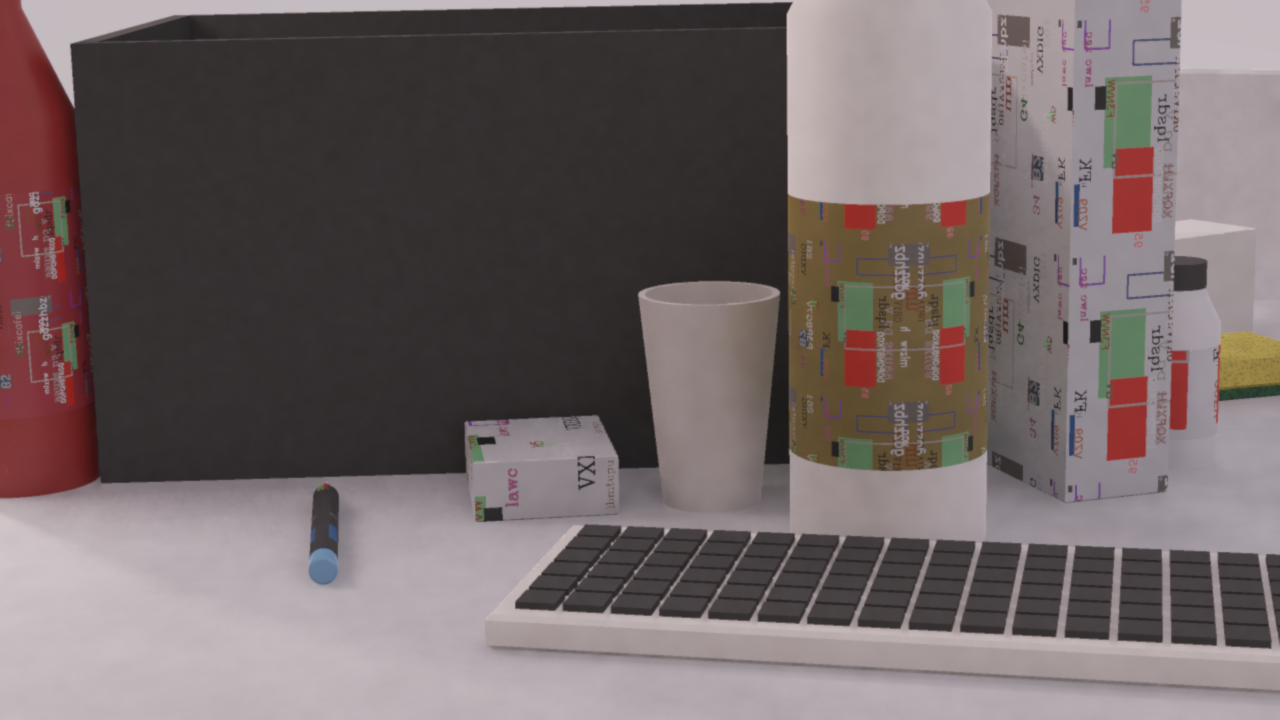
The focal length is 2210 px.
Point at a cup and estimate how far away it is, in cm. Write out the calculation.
Pixel: (710, 389)
Edge pixels: (709, 281), (709, 512)
Apparent span = 512 - 281 = 231 px
Real span ≈ 11.5 cm
Distance = focal length × real span / apparent span = 2210 × 11.5 / 231 = 110.0 cm
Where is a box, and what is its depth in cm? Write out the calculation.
Pixel: (541, 468)
Edge pixels: (466, 472), (617, 465)
Apparent span = √((617 - 466)² + (472 - 465)²) = 151 px
Real span ≈ 7.0 cm
Distance = focal length × real span / apparent span = 2210 × 7.0 / 151 = 102.5 cm
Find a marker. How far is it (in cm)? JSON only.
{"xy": [324, 535], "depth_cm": 97.0}
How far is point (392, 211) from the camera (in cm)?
109.4
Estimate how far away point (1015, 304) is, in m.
1.074
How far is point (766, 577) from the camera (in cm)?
88.0
